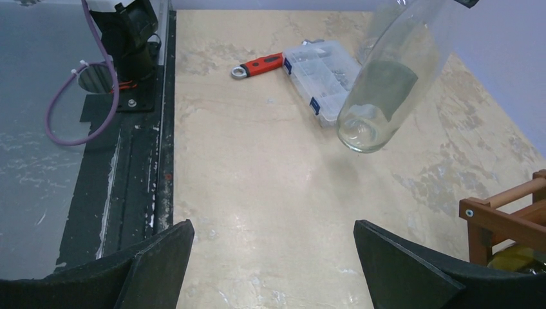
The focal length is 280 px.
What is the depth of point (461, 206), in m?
0.28
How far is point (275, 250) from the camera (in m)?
0.39
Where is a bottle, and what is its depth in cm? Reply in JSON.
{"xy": [404, 62], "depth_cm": 30.2}
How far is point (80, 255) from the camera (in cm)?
35.1
